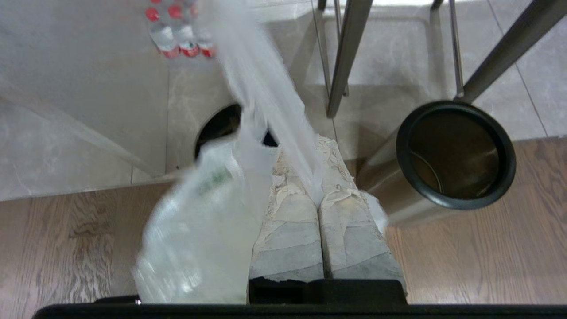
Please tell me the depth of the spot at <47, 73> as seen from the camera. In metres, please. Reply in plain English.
The depth of the spot at <47, 73> is 0.444 m.

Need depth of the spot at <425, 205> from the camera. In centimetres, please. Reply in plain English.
Measured from the camera, the spot at <425, 205> is 51.8 cm away.

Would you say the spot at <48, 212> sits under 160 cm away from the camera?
yes

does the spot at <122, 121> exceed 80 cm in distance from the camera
no

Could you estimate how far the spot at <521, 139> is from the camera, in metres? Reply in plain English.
The camera is separated from the spot at <521, 139> by 0.849 m.

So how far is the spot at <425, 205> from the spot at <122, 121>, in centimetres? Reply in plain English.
The distance of the spot at <425, 205> from the spot at <122, 121> is about 65.3 cm.

